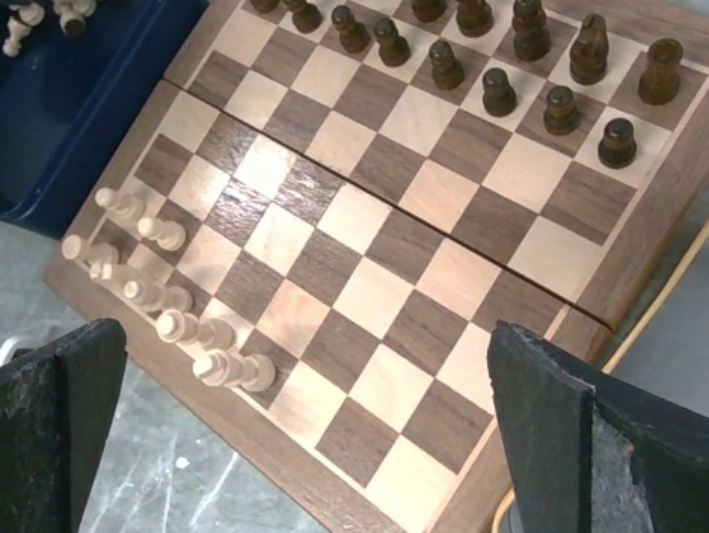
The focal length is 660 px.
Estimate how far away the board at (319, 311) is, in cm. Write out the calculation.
Real span ≈ 14.3 cm
Edges: (235, 448), (387, 203)
Apparent span = sqrt((387 - 235)^2 + (448 - 203)^2) = 288 px
Distance from the camera = focal length * real span / apparent span = 660 * 14.3 / 288 = 32.8 cm
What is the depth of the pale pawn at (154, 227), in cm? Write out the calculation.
Real span ≈ 2.7 cm
Edges: (139, 220), (182, 242)
Apparent span = sqrt((182 - 139)^2 + (242 - 220)^2) = 48 px
Distance from the camera = focal length * real span / apparent span = 660 * 2.7 / 48 = 37.1 cm
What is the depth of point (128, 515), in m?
0.365
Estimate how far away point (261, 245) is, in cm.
34.5
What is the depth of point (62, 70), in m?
0.466
